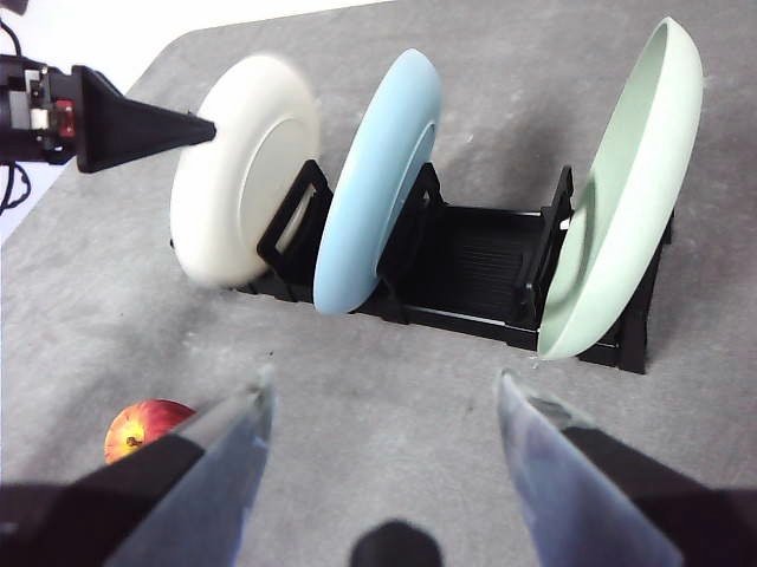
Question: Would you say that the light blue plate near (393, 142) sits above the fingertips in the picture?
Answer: yes

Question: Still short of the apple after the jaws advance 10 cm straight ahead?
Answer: yes

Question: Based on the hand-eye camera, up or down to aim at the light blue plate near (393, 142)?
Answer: up

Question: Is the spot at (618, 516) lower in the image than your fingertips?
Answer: yes

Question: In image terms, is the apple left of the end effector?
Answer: yes

